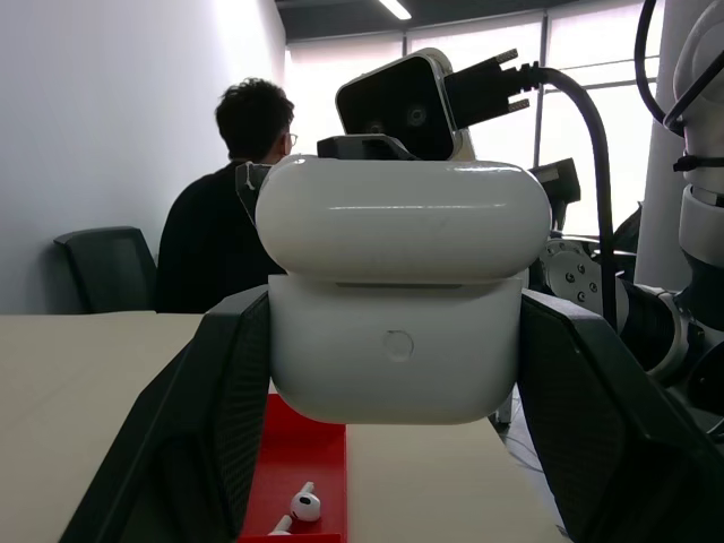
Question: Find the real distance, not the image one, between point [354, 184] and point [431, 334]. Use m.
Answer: 0.032

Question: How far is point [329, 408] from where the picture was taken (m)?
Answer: 0.090

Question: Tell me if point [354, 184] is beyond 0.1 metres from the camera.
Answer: No

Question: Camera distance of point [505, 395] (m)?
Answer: 0.088

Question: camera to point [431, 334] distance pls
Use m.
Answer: 0.086

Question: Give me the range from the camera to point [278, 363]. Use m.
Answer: 0.090

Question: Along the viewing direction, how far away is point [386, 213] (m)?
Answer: 0.078

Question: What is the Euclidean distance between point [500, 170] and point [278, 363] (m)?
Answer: 0.057

